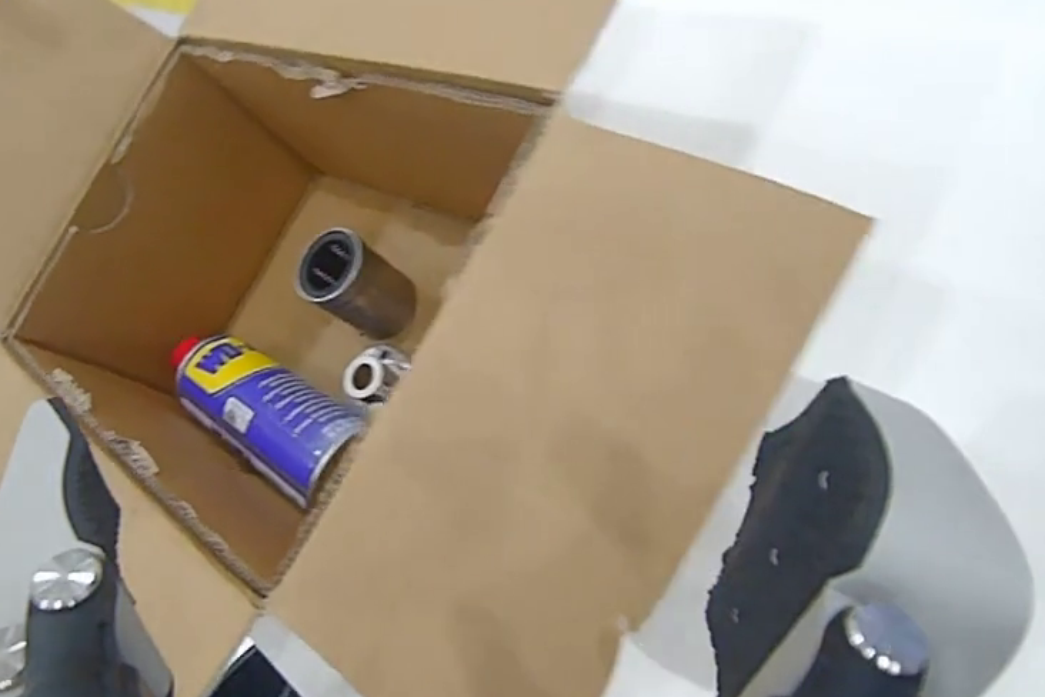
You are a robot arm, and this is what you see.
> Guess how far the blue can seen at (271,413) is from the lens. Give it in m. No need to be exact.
around 0.42 m
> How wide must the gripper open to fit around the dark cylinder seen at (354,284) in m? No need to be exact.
around 0.05 m
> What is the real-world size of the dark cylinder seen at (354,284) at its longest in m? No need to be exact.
around 0.08 m
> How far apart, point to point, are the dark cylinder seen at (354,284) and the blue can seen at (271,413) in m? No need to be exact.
around 0.09 m
